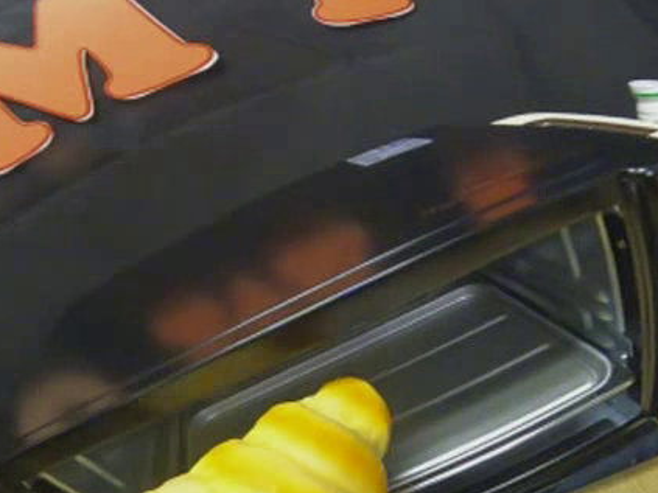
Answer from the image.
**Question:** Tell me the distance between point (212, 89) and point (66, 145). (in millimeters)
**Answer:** Somewhere around 229 millimeters.

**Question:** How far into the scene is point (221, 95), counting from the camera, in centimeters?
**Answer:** Looks like 70.2 centimeters.

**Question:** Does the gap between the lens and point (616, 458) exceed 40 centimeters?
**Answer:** No

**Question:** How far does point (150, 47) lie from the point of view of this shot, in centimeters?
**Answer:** It's about 65.0 centimeters away.

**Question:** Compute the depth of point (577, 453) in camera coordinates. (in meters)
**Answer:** 0.230 meters.

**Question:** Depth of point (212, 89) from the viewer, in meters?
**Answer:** The depth is 0.695 meters.

